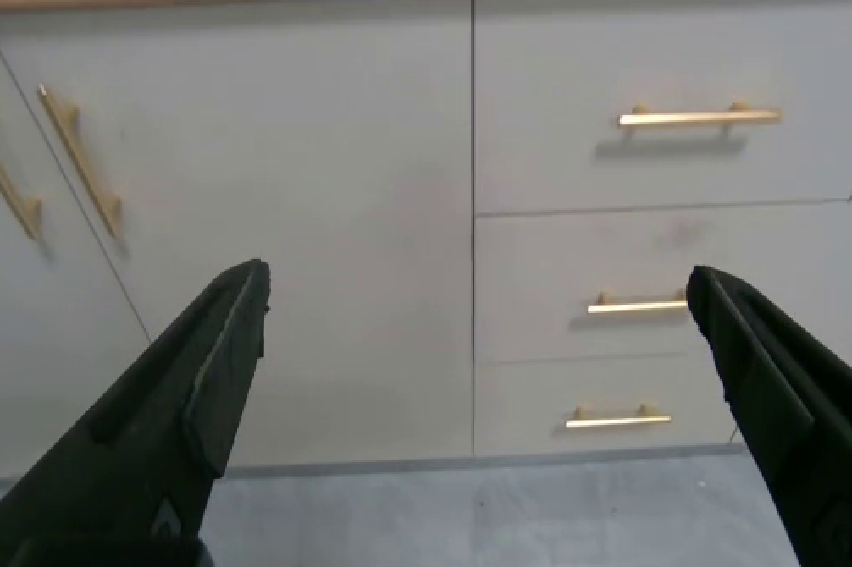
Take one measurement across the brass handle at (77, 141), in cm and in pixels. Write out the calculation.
Real span ≈ 13.9 cm
Edges: (52, 90), (121, 228)
Span in pixels = √((121 - 52)² + (228 - 90)²) = 154 px
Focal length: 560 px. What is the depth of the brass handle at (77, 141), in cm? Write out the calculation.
Depth = focal length × real span / span in pixels = 560 × 13.9 / 154 = 50.5 cm
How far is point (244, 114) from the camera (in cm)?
47.9
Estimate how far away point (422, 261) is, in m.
0.592
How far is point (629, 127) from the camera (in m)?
0.496
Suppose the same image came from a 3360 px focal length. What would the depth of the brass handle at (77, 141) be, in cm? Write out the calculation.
Depth = focal length × real span / span in pixels = 3360 × 13.9 / 154 = 303.3 cm
